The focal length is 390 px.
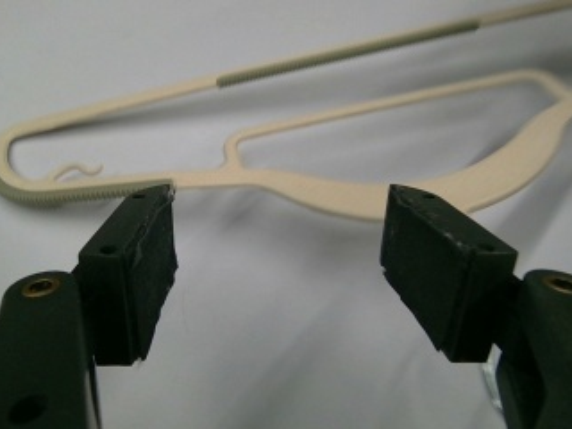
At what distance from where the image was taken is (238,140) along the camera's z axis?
21.8cm

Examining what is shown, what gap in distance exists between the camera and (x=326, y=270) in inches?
6.73

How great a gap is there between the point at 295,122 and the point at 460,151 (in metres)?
0.09

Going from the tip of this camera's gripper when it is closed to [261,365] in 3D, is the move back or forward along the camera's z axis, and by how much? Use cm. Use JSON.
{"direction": "forward", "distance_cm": 3.3}

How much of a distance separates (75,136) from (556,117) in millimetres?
253

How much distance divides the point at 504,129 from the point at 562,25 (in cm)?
13.3

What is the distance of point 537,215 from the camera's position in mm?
191

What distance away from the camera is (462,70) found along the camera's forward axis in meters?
0.26

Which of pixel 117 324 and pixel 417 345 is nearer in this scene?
pixel 117 324

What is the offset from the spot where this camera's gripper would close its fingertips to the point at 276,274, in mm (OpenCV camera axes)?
(-5, 19, 56)

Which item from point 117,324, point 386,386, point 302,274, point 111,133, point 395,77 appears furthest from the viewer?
point 395,77

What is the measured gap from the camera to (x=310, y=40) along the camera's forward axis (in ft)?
0.91

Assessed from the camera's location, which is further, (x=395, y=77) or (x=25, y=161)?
(x=395, y=77)

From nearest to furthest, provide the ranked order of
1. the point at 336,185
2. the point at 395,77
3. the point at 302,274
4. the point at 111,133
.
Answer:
the point at 302,274
the point at 336,185
the point at 111,133
the point at 395,77

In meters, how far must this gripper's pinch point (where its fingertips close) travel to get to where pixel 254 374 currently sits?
0.06

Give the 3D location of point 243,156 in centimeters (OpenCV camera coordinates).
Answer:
(-2.3, -3.2, 21.0)

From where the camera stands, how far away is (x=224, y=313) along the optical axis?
0.16m

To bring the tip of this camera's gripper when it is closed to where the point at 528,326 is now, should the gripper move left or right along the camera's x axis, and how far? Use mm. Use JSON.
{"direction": "right", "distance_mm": 41}

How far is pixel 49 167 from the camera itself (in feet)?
0.67

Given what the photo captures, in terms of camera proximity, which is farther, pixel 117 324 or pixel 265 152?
pixel 265 152

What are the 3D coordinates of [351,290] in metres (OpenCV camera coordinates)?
(0.027, 0.032, 0.166)

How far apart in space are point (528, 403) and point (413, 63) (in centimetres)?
23.8

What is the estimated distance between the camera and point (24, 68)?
259 millimetres

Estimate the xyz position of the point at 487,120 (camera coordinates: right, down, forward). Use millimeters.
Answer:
(114, -54, 230)

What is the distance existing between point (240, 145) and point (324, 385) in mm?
130

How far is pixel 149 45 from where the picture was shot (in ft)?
0.90

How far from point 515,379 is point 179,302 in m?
0.12
